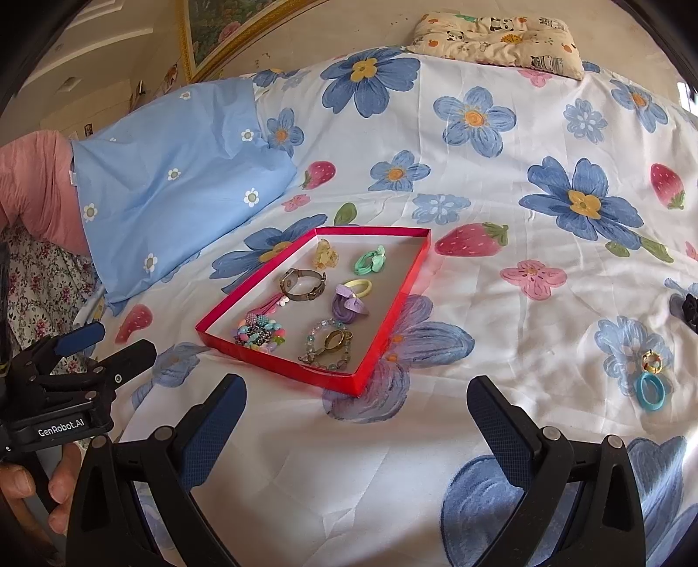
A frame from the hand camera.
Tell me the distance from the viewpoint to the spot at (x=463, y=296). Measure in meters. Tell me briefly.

The distance from the camera to the spot at (x=463, y=296) is 0.276 meters.

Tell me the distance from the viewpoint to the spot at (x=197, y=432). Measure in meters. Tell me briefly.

The distance from the camera to the spot at (x=197, y=432) is 0.064 meters.

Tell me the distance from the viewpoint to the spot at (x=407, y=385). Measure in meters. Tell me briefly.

The distance from the camera to the spot at (x=407, y=385) is 0.193 meters.

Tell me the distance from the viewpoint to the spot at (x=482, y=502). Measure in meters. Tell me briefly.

The distance from the camera to the spot at (x=482, y=502) is 0.098 meters.

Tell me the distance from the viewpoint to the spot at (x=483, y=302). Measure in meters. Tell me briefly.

The distance from the camera to the spot at (x=483, y=302) is 0.259 meters.

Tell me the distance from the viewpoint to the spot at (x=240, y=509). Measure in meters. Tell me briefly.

The distance from the camera to the spot at (x=240, y=509) is 0.115 meters.

